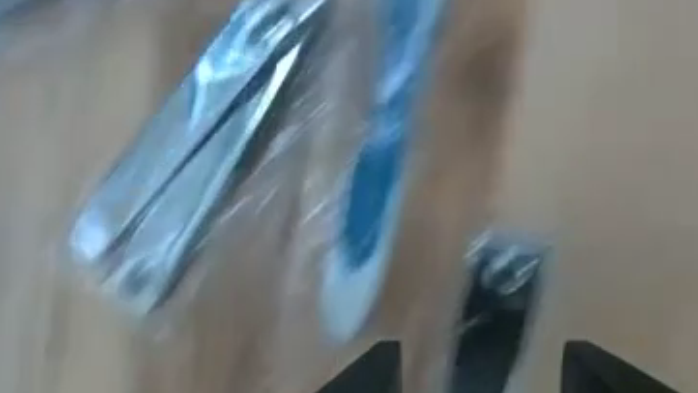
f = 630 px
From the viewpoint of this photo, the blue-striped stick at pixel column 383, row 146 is 6 in away.
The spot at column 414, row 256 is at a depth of 5 in.
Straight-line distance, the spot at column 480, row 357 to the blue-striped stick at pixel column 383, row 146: 2 in.
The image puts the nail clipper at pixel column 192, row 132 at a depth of 6 in.
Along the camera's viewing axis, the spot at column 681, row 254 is 5 in out.
